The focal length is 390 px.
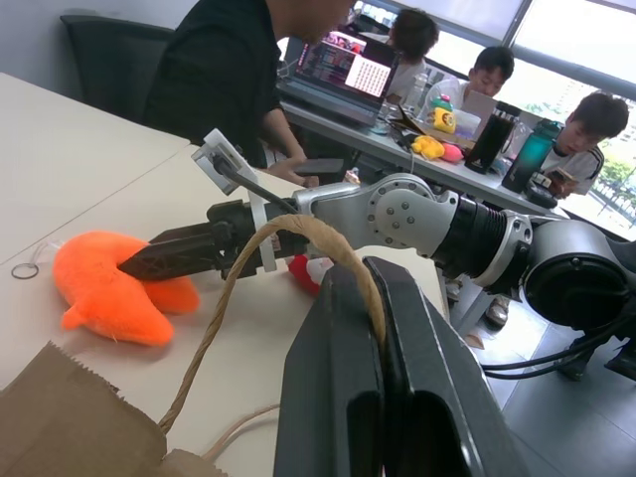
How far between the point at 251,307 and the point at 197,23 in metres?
0.733

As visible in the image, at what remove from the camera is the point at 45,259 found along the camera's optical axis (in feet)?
1.169

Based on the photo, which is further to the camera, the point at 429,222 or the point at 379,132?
the point at 379,132

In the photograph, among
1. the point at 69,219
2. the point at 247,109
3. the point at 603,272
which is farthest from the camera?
the point at 247,109

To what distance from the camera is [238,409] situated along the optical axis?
0.962 feet

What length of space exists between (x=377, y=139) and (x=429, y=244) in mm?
999

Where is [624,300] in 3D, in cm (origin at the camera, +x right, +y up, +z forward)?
(22.1, -4.2, 27.8)

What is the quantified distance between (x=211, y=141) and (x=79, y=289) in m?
0.147

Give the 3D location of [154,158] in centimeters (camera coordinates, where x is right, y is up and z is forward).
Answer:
(-25.4, 13.1, 61.1)

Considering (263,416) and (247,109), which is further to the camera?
(247,109)

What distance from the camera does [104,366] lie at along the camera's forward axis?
28.4cm

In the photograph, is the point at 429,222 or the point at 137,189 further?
the point at 137,189

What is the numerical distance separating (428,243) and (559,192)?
1.248 m

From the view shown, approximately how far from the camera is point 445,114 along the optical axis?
4.885 ft

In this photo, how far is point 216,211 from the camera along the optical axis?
323mm

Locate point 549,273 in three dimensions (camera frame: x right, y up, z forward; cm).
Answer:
(17.0, -2.3, 28.4)

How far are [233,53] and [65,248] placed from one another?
0.691 metres

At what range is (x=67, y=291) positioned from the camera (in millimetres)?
294

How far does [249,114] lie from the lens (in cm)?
94.6

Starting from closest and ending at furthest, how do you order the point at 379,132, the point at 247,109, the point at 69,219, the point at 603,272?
the point at 603,272 < the point at 69,219 < the point at 247,109 < the point at 379,132

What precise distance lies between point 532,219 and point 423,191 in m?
0.097

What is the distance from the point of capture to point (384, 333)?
0.065 metres

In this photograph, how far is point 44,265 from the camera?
1.148 feet
